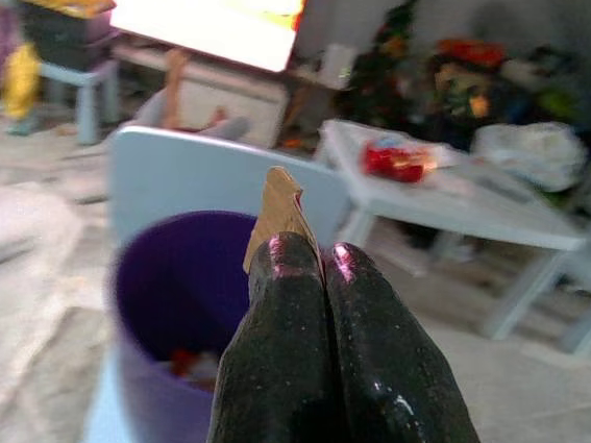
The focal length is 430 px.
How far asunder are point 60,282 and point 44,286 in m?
0.038

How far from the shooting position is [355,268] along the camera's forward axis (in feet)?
0.253

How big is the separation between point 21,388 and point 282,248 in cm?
101.5

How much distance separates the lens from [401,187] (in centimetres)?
112.0

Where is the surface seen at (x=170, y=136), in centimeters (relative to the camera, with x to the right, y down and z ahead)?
(-17.5, -12.0, 58.4)

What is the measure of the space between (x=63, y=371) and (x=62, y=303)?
0.197m

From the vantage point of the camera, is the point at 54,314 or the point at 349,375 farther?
the point at 54,314

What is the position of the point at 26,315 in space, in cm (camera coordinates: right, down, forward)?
(-63.9, 22.3, 98.5)

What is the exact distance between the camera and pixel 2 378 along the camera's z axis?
0.861 m

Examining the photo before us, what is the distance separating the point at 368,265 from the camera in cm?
8.0

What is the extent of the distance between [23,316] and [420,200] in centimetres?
100.8

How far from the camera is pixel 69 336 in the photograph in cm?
97.7

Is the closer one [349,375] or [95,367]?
[349,375]

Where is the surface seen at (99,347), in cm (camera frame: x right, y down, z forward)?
(-45.9, 29.5, 97.5)

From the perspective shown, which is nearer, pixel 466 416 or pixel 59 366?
pixel 466 416

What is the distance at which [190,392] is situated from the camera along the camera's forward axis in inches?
12.84

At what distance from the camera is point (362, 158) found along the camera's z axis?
116.9 cm

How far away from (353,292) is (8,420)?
3.302 ft

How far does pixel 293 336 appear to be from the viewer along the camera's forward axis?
0.203ft

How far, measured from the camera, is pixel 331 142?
4.213 feet

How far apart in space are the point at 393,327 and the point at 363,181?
1.029m
